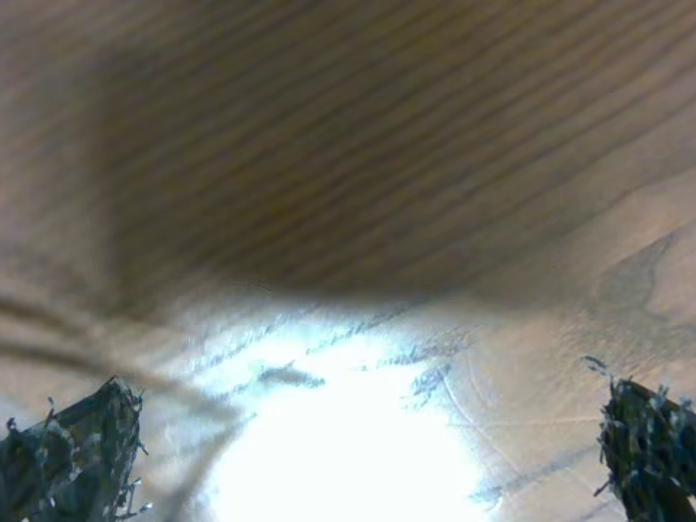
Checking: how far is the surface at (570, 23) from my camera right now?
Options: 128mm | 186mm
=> 128mm
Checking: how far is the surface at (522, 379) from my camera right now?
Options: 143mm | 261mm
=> 143mm
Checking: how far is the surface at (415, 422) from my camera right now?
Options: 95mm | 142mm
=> 142mm
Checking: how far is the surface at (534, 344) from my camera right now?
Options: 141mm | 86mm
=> 141mm
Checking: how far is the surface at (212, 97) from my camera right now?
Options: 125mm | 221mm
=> 125mm
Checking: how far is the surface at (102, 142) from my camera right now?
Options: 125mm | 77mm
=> 125mm
